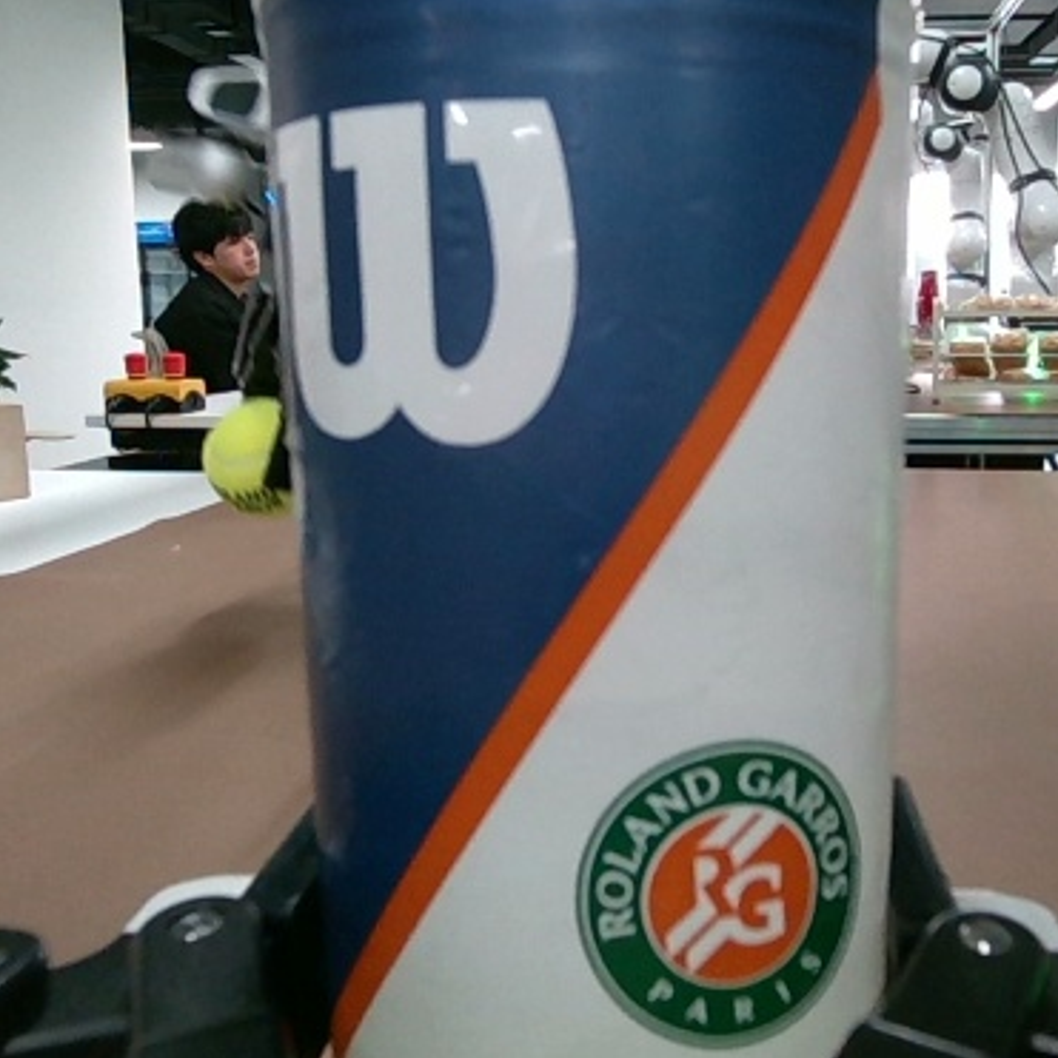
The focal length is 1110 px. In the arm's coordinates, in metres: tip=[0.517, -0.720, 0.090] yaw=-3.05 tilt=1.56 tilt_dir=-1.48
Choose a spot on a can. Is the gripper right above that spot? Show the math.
Can: at (588, 101)
Where the gripper would land: below the image
Offset right in the image ≈ 0.004 m
Offset up in the image ≈ -0.066 m (measured in the arm's xy plane; from this camera angle, the point appears above the landing spot)
Image right, in the arm's axes = (cos(yaw), sin(yaw)) = (cos(-3.05), sin(-3.05)) = (-0.996, -0.091)
Image up, in the arm's axes = (-sin(yaw), cos(yaw)) = (0.091, -0.996)
Move = offset right × image right + offset up × image up = 0.004 × (-0.996, -0.091) + (-0.066) × (0.091, -0.996) = (-0.010, 0.065) m
Target = tip + move = (0.517, -0.720) + (-0.010, 0.065) = (0.507, -0.655) m
Length of the move = √((-0.010)² + 0.065²) = 0.066 m
Lined up (within 0.02 m)? 0.066 ≥ 0.02, so no
